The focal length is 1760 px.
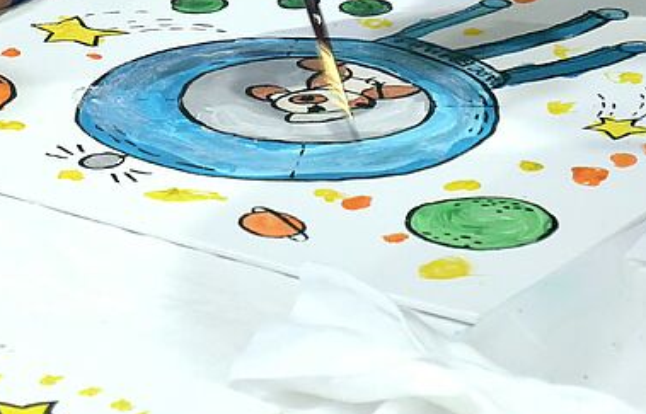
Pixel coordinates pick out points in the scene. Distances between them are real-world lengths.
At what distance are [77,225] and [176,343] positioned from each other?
0.10 m

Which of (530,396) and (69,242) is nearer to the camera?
(530,396)

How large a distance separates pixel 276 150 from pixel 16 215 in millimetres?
121

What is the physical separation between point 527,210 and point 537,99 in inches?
4.5

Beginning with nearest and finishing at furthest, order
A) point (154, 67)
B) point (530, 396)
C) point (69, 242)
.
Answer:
1. point (530, 396)
2. point (69, 242)
3. point (154, 67)

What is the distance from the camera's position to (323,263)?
2.16 ft

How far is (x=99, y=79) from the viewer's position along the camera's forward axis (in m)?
0.82

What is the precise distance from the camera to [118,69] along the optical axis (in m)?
0.83

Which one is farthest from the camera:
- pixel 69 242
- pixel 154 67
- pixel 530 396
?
pixel 154 67

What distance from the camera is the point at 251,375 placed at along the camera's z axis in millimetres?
580

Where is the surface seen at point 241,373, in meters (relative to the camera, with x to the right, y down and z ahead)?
(-0.03, 0.05, 0.58)

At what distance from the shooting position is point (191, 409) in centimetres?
56

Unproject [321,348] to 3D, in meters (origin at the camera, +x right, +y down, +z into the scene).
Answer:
(0.00, 0.05, 0.58)

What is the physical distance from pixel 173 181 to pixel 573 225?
165mm

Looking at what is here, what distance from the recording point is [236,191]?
2.35ft

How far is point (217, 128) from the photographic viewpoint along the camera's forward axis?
0.78m

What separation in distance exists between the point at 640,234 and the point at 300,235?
0.13 m

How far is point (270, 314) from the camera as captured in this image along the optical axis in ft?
2.08

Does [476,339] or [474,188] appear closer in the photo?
[476,339]

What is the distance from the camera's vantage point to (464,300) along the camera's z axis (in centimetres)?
63

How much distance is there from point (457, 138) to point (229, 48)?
0.49 ft

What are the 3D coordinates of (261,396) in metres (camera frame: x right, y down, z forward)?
(-0.02, 0.06, 0.58)

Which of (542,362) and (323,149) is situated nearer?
(542,362)
